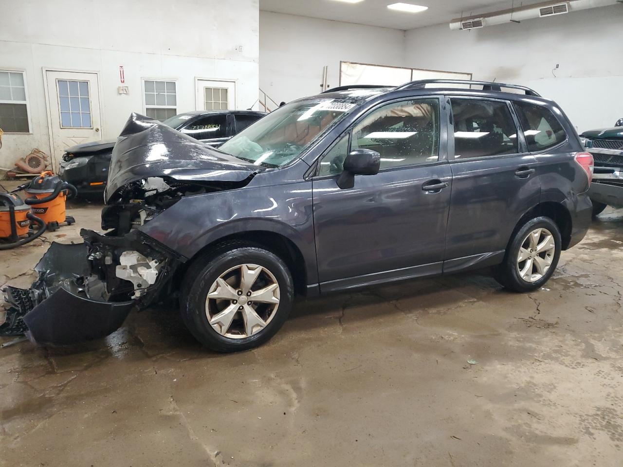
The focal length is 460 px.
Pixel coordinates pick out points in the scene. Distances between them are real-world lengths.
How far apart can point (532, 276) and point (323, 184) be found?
2.29 meters

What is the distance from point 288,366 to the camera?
114 inches

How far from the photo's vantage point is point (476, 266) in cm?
378

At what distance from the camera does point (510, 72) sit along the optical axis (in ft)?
48.2

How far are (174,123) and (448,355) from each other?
5.91 meters

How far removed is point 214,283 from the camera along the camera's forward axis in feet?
9.25

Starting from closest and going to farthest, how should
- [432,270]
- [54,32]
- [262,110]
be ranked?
[432,270] → [54,32] → [262,110]

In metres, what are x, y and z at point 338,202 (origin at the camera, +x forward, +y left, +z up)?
(3.07, -0.18, 0.21)

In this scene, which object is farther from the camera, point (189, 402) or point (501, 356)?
point (501, 356)

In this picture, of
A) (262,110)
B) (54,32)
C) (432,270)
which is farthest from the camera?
(262,110)

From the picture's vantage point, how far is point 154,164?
8.98ft

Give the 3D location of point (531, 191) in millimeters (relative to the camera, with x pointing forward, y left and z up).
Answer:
(3789, -1821, 348)

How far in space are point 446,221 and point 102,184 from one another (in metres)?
5.78

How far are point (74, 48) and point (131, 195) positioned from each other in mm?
8950

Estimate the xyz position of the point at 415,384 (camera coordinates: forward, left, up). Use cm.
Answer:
(276, -63, -91)

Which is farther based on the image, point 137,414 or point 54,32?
point 54,32

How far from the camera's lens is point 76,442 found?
218cm

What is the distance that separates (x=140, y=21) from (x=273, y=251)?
31.7 ft

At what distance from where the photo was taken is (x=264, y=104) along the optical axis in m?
15.1

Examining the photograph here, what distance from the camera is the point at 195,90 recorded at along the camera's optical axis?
11.4 metres

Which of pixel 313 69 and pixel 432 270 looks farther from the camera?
pixel 313 69

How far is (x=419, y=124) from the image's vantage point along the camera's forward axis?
3.44m

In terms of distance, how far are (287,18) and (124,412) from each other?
1571cm
